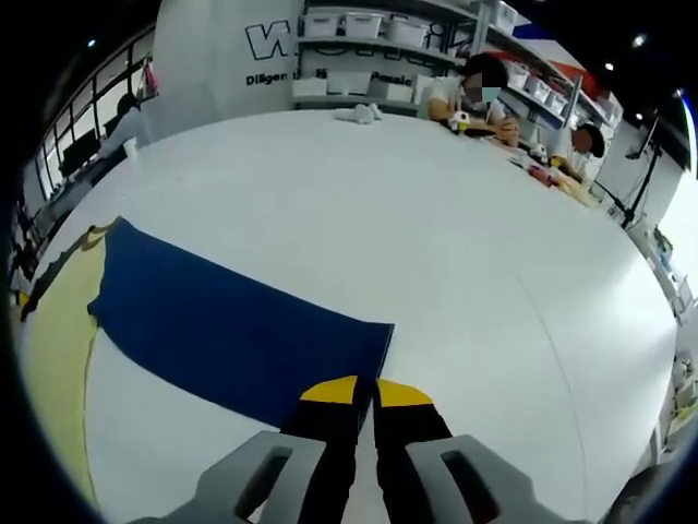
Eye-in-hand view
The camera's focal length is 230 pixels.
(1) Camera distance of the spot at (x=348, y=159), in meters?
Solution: 0.361
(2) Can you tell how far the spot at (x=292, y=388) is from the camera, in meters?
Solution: 0.121
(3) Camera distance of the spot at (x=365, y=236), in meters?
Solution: 0.230
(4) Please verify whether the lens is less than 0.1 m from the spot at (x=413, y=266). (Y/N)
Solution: N
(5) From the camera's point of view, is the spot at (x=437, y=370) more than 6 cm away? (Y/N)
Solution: Y
